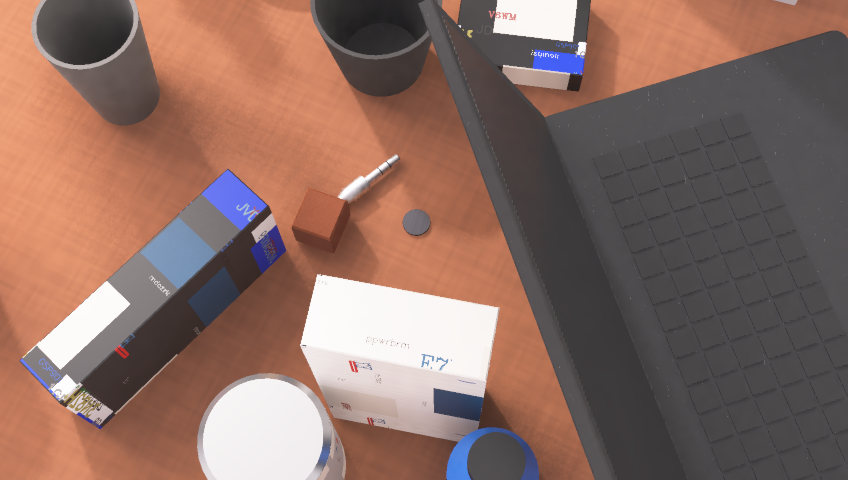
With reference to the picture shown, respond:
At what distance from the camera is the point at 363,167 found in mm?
787

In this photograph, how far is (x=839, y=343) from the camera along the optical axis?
726 mm

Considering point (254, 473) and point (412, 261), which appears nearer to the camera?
point (254, 473)

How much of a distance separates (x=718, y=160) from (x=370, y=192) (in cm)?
24.1

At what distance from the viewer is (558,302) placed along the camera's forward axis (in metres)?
0.560

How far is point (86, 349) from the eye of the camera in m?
0.658

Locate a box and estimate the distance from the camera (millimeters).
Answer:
(399, 356), 550 millimeters

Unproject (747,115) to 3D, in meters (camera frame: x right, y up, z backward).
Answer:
(0.226, 0.087, -0.784)

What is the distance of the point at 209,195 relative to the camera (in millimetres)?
691

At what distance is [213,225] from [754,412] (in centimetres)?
36.0

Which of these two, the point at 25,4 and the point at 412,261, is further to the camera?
the point at 25,4

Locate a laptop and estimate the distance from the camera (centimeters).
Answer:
(682, 256), 74.8 centimeters

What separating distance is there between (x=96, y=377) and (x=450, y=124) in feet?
0.985

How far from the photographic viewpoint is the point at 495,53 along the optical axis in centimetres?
78.8

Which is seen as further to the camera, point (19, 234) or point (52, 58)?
point (19, 234)

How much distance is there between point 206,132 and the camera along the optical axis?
0.798m

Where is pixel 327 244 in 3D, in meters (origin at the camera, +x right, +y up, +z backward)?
(-0.065, -0.003, -0.749)

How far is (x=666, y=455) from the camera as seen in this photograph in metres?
0.658

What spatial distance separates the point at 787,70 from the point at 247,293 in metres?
0.410
